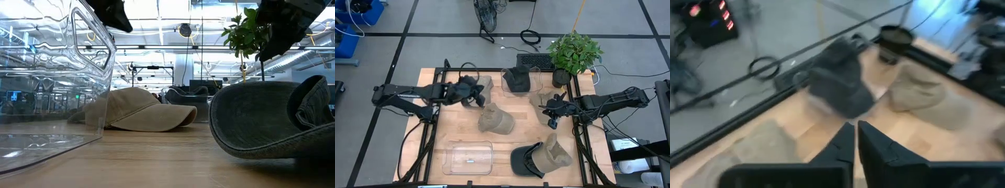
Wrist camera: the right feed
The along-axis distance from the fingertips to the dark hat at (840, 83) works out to 24.7 cm.
